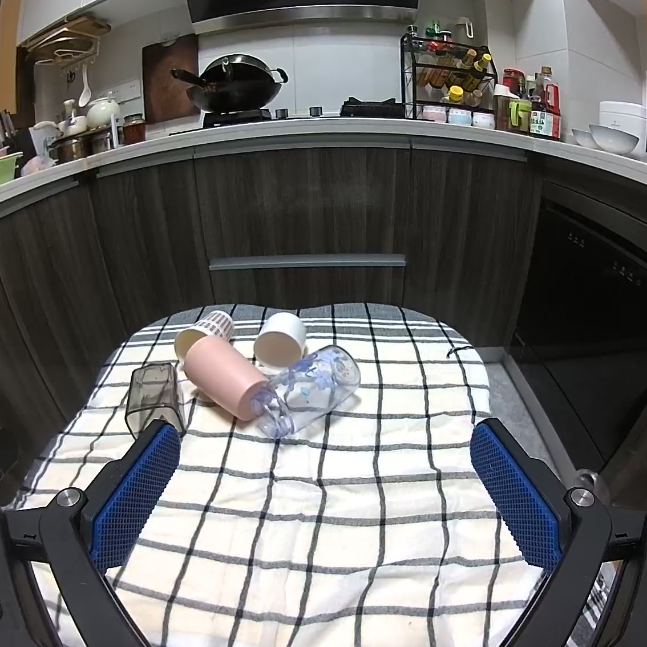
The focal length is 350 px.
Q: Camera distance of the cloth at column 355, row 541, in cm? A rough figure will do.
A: The camera is 27 cm from the cloth at column 355, row 541.
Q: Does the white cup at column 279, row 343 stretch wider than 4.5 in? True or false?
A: False.
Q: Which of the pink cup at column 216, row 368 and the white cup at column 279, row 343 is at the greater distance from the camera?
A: The white cup is the more distant one.
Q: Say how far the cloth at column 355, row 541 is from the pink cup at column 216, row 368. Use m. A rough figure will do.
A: They're about 0.25 m apart.
